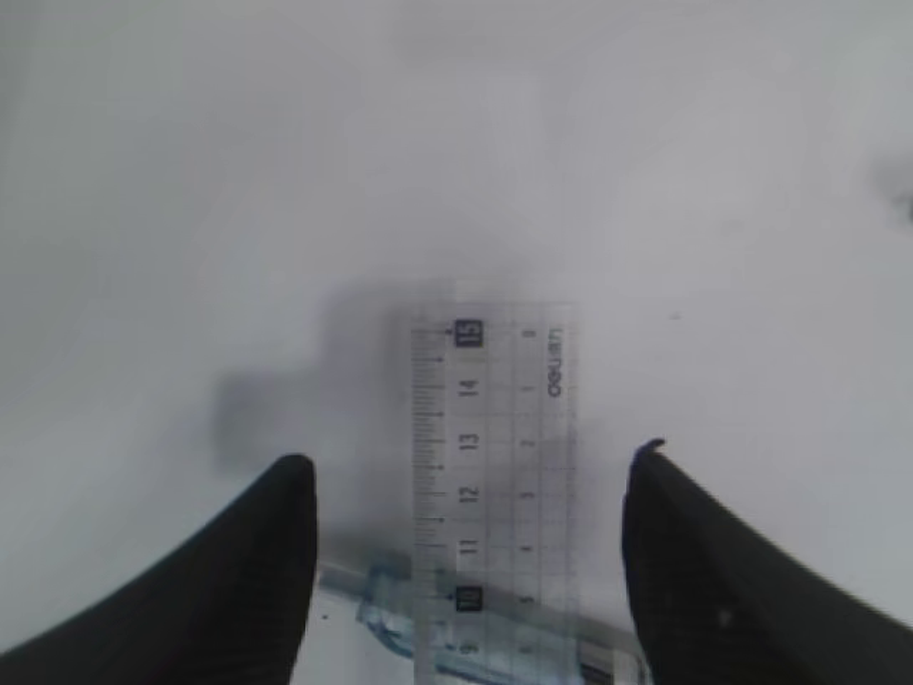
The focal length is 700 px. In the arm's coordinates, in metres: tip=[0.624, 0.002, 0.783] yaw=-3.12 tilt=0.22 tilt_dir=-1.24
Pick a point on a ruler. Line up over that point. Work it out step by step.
Ruler: at (492, 364)
Spot straight below the gripper: (476, 467)
Offset right in the picture ≈ 0.002 m
Offset up in the picture ≈ 0.020 m
Picture right, in the arm's axes = (cos(yaw), sin(yaw)) = (cos(-3.12), sin(-3.12)) = (-1.000, -0.022)
Picture up, in the arm's axes = (-sin(yaw), cos(yaw)) = (0.022, -1.000)
Move = offset right × picture right + offset up × picture up = 0.002 × (-1.000, -0.022) + 0.020 × (0.022, -1.000) = (-0.002, -0.020) m
Target = tip + move = (0.624, 0.002) + (-0.002, -0.020) = (0.622, -0.018) m
Distance to move = √((-0.002)² + (-0.020)²) = 0.02010 m
Already lined up (within 0.02 m)? 0.02010 ≥ 0.02, so no
